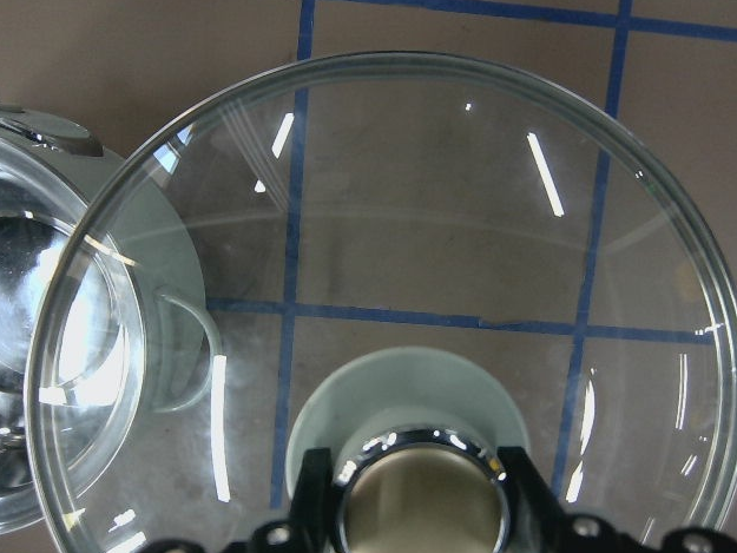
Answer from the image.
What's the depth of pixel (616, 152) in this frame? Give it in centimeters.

It's about 17.3 cm away.

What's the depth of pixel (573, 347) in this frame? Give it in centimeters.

It's about 41.6 cm away.

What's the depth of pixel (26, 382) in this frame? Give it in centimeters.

It's about 17.5 cm away.

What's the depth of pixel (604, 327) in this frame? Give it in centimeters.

It's about 43.9 cm away.

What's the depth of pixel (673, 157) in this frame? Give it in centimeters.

It's about 41.9 cm away.

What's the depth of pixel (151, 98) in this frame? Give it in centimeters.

It's about 40.4 cm away.

